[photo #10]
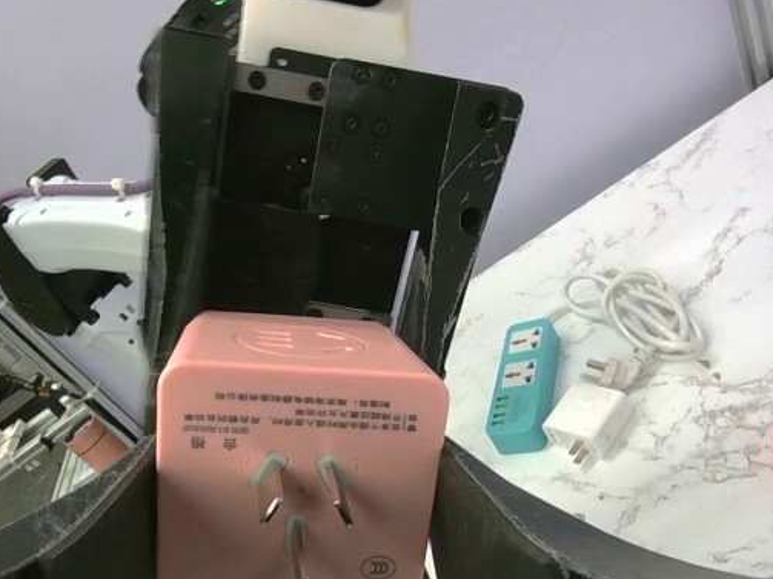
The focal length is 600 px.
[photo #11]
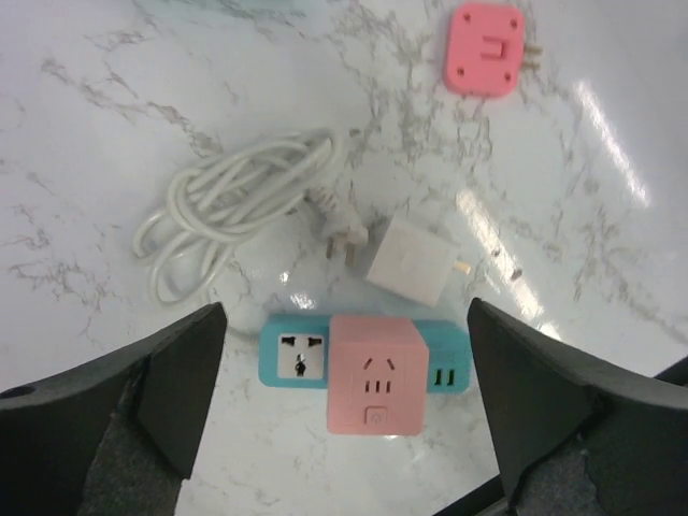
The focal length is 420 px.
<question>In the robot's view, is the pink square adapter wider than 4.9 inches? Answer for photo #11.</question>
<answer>no</answer>
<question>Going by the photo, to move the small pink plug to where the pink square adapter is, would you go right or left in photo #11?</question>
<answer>left</answer>
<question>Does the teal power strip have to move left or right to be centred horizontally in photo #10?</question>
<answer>left</answer>
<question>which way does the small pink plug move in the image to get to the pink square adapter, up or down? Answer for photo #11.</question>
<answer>down</answer>
